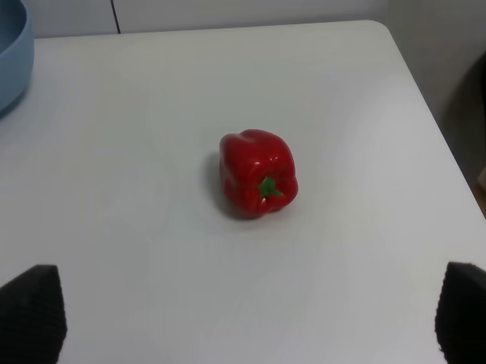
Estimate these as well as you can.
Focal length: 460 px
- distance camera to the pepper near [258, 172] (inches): 16.5
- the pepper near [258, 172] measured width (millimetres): 73
